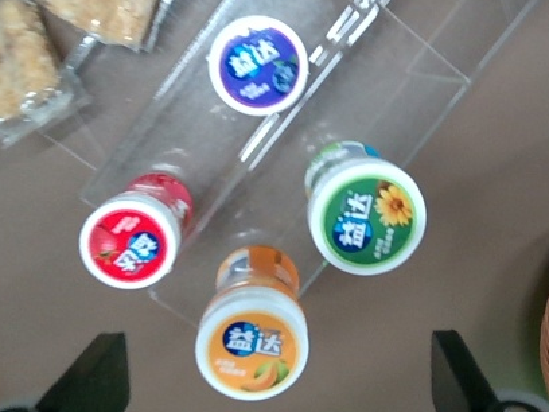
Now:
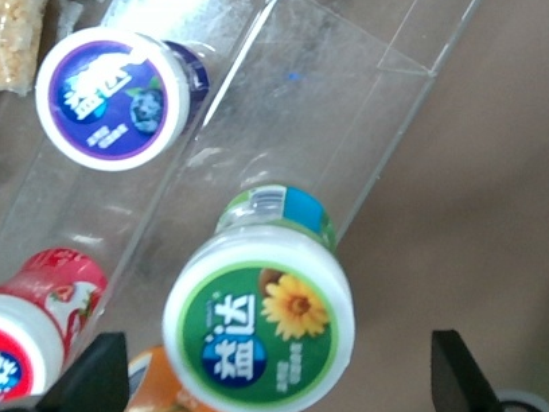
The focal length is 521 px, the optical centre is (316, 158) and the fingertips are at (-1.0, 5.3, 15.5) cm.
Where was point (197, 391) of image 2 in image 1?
[326, 252]
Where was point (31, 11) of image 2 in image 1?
out of view
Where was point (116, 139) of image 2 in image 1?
[260, 93]
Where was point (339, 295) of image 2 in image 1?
[420, 202]
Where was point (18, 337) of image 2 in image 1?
[161, 223]
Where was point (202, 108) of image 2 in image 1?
[311, 80]
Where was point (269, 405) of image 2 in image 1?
[367, 266]
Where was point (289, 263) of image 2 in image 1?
[396, 179]
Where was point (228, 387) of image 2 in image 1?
[345, 251]
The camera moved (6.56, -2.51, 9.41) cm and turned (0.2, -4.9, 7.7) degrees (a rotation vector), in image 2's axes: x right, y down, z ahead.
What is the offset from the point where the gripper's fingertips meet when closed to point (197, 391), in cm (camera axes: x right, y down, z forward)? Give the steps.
Same point in image 1: (326, 252)
Lens distortion: small
Corrected for the turn = (326, 252) rotated by (-0.2, 4.9, -7.7) degrees = (383, 249)
Shift in x = 383 - 197 = 186 px
Pixels from centre = 383 - 316 = 67 px
Depth = (focal length * move right - pixels from centre * move ahead) / shift = (521 * 6.56 - 67 * 9.41) / 186 = (3417.76 - 630.47) / 186 = 2787.29 / 186 = 15.0 cm
Right of the camera = (x - centre x) * depth / focal length = (197 - 316) * 15.0 / 521 = -3.4 cm
Down from the camera = (y - centre y) * depth / focal length = (391 - 158) * 15.0 / 521 = 6.7 cm
From the fingertips = (right, down, depth) - fingertips = (-3.4, 6.7, 15.0) - (-1.0, 5.3, 15.5) = (-2.4, 1.4, -0.5) cm
Between the fingers? maybe
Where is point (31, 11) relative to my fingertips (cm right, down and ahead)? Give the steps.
Same point in image 1: out of view, so can't triangulate
Estimated depth: about 30.5 cm
Right of the camera: about -16.9 cm
Down from the camera: about -8.7 cm
From the fingertips = (right, down, depth) - fingertips = (-16.9, -8.7, 30.5) - (-1.0, 5.3, 15.5) = (-15.9, -14.0, 15.0) cm
Between the fingers? no
